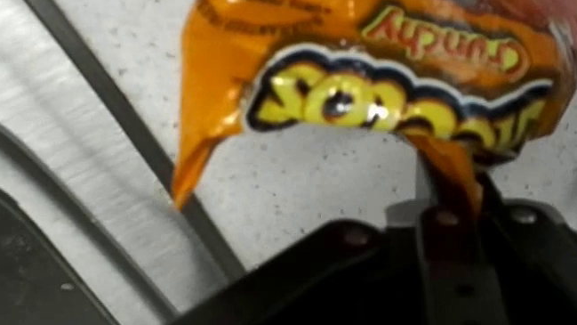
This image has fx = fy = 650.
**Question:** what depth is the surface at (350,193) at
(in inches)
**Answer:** 9.9in

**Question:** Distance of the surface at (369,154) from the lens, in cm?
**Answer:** 24.7cm

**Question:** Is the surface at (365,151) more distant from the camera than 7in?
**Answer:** yes

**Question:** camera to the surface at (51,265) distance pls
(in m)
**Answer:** 0.378m

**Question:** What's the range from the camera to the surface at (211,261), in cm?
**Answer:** 25.0cm

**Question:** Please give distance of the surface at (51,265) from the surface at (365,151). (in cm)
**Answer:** 21.7cm

